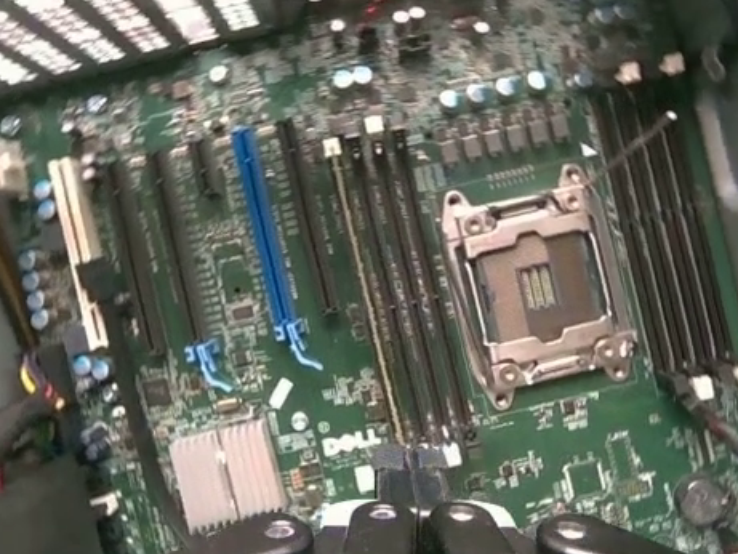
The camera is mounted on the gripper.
The camera is separated from the point at (569, 426) by 29.4 cm.
From the lens, the point at (176, 341) is about 29.4 cm away.
The actual distance between the point at (474, 357) and the point at (165, 365) is close to 14.3 cm.
The distance from the camera to the point at (165, 365) is 29.4 cm.
The camera's distance to the point at (474, 357) comes out to 29.2 cm.
